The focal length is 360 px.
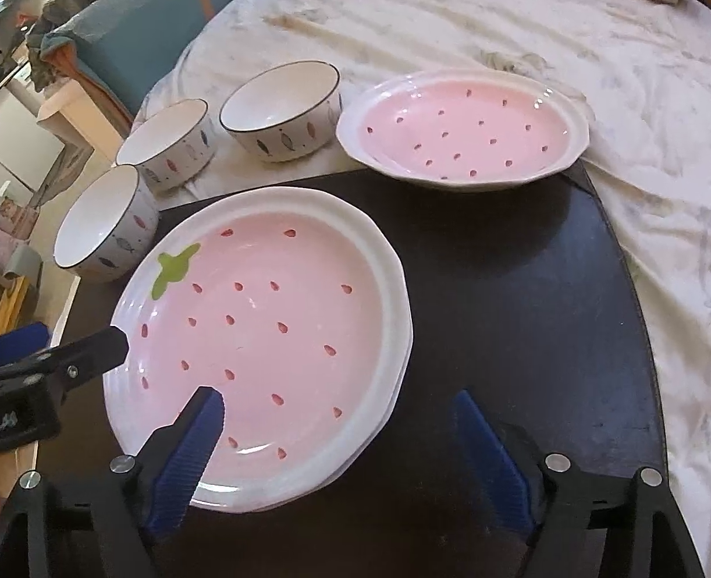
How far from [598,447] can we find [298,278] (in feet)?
0.660

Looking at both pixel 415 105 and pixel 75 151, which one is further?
pixel 75 151

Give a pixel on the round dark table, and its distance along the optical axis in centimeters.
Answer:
(518, 316), 19.0 centimeters

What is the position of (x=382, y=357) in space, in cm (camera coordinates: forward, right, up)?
(15.8, 1.2, -3.0)

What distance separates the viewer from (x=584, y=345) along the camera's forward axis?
172 millimetres

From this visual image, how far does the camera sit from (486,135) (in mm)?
265

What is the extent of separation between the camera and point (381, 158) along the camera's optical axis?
256 millimetres

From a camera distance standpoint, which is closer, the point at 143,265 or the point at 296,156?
the point at 143,265

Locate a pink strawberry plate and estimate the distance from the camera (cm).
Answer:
[267,340], 20.5 cm

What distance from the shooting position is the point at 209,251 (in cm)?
23.5

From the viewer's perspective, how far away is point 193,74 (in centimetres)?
44.3

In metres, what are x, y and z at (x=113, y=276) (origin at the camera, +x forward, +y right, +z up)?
(0.255, -0.205, 0.012)

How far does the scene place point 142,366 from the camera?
0.655ft

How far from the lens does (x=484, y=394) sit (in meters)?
0.175

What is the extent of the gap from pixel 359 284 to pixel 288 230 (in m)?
0.066

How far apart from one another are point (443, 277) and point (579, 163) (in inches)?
6.14

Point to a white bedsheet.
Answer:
[644,113]

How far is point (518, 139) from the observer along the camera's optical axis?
0.832 ft

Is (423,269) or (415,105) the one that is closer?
(423,269)

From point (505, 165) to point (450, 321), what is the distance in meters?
0.127
